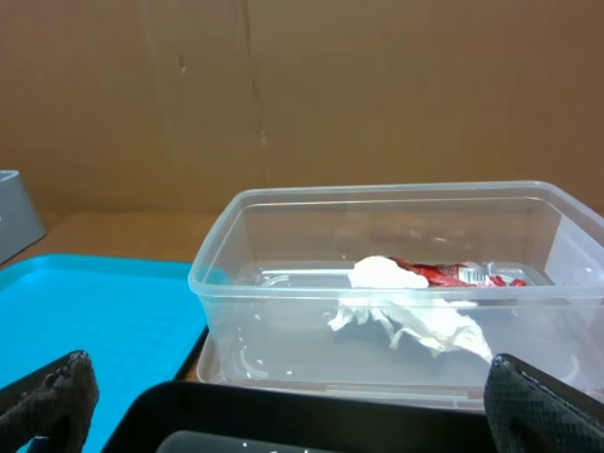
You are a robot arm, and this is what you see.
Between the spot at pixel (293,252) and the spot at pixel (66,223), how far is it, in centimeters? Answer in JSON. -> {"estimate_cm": 43.9}
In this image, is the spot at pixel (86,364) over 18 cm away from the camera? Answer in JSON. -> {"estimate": false}
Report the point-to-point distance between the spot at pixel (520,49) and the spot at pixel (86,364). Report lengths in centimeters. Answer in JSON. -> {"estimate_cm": 57.7}
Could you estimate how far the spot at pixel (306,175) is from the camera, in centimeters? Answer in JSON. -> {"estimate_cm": 61.8}
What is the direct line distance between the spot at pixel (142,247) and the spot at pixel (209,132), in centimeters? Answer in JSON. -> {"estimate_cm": 19.4}
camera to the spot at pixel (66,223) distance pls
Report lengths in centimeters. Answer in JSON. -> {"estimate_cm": 66.8}
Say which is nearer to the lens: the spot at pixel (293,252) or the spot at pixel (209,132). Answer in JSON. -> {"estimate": "spot at pixel (293,252)"}
